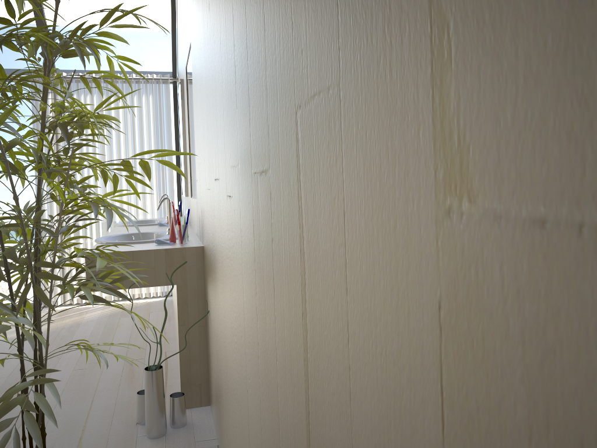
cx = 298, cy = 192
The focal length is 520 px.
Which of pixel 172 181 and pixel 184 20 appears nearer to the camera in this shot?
pixel 184 20

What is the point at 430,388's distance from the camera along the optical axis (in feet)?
1.19

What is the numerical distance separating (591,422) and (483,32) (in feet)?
0.66

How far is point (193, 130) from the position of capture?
292 cm

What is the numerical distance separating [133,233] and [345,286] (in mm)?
2844

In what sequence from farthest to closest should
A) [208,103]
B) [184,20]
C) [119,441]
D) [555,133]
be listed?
[184,20] > [119,441] > [208,103] > [555,133]

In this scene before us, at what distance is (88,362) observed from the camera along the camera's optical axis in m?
3.17

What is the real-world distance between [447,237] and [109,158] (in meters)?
4.76

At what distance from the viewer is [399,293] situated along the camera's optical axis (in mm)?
405

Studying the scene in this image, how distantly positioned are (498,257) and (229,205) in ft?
3.87

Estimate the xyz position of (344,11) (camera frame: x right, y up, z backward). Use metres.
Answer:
(0.04, 0.18, -0.50)

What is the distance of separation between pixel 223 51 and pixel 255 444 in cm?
100

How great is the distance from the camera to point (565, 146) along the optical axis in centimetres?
23

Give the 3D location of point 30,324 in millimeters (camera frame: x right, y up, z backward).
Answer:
(-659, -323, -1267)

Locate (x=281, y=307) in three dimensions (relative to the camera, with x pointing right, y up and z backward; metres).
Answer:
(-0.03, -0.18, -0.83)

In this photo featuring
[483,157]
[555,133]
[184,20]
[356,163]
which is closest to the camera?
[555,133]

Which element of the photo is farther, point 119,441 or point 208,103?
point 119,441

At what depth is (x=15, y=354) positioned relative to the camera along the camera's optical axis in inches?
49.4

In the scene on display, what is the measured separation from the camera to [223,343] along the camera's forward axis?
1.76 m

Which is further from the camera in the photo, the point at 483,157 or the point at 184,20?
the point at 184,20

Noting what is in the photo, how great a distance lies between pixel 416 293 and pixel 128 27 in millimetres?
1229

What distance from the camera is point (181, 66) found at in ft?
13.2

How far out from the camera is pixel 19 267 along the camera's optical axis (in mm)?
1282
